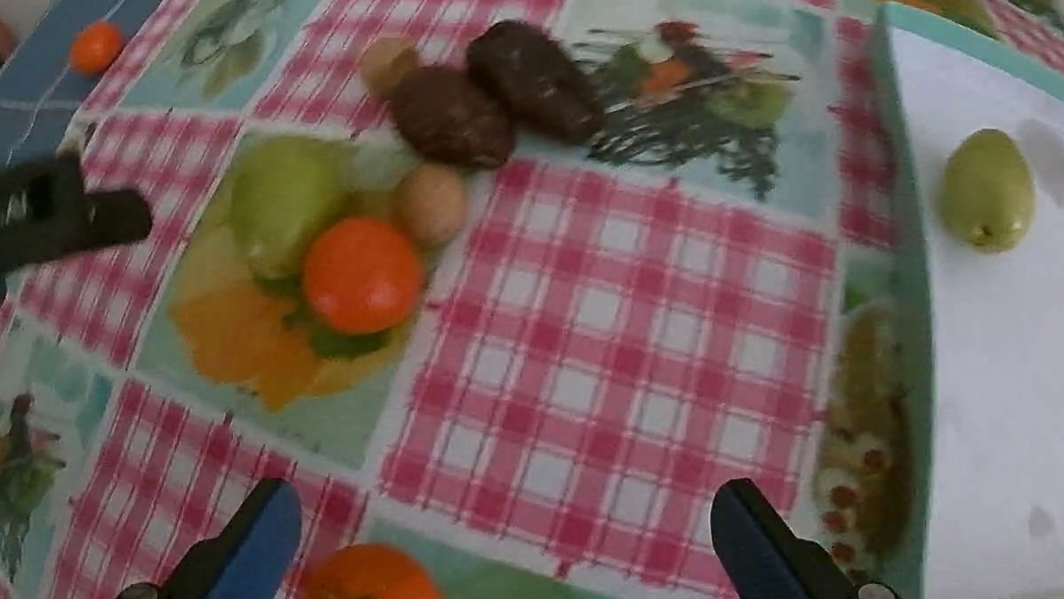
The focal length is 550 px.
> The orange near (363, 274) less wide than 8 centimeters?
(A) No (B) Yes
B
